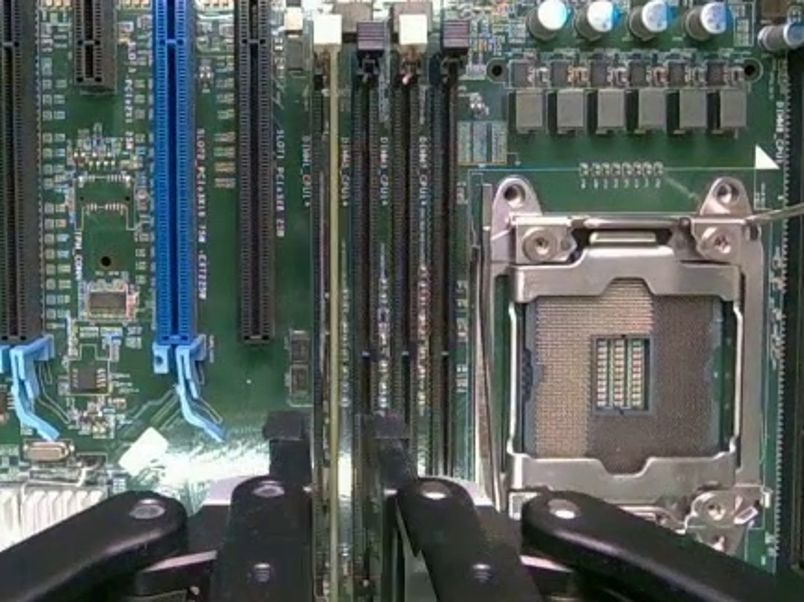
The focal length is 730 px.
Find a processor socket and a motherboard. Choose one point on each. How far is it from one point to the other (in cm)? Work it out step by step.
Processor socket: at (626, 340), depth ≈ 19.0 cm
Motherboard: at (333, 121), depth ≈ 18.3 cm
Offset in the image plane ≈ 9.5 cm
Depth offset = 19.0 − 18.3 = 0.7 cm
Total distance = √(offset in the image plane² + depth offset²) = √(9.5² + 0.7²) = 9.5 cm
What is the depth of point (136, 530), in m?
0.092
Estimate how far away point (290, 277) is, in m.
0.192
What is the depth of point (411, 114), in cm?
18.7
